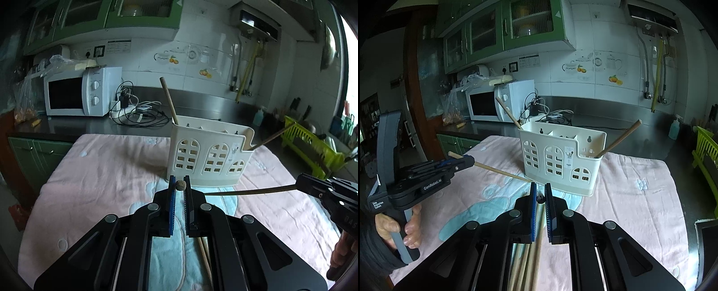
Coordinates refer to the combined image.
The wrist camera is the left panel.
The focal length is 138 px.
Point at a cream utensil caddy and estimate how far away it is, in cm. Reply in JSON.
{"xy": [210, 154], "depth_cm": 27.5}
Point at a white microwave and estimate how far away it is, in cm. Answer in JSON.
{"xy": [74, 93], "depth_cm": 49.9}
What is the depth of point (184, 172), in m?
0.30
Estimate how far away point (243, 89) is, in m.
0.95
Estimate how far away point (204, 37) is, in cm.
73.9
